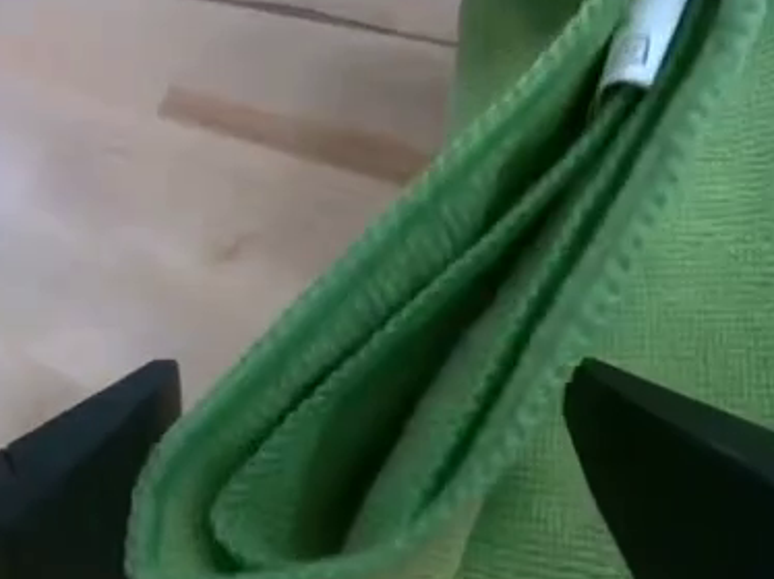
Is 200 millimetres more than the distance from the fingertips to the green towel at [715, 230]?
Yes.

